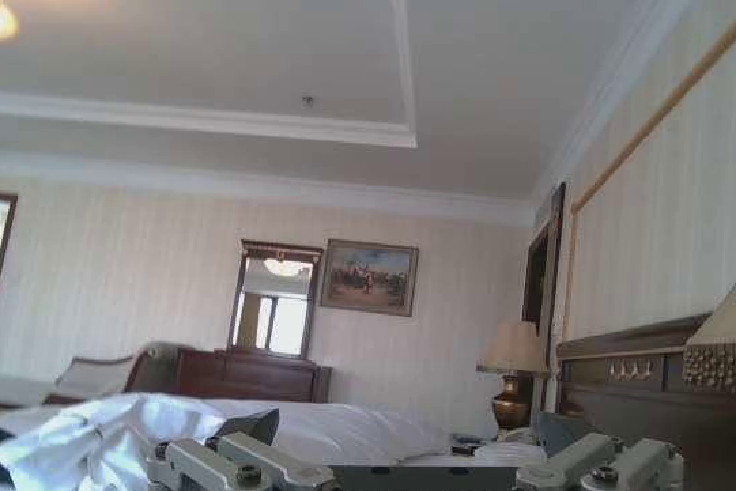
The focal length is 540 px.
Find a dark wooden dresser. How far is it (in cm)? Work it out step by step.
Pixel: (219, 374)
Edge pixels: (177, 372), (328, 378)
Size in the image = sqrt((328 - 177)**2 + (378 - 372)**2) = 151 px
True size ~ 114.7 cm
Depth = focal length * true size / size in the image = 540 * 114.7 / 151 = 410.2 cm
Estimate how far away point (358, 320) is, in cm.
442.7
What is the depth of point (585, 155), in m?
2.89
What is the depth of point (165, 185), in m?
4.72
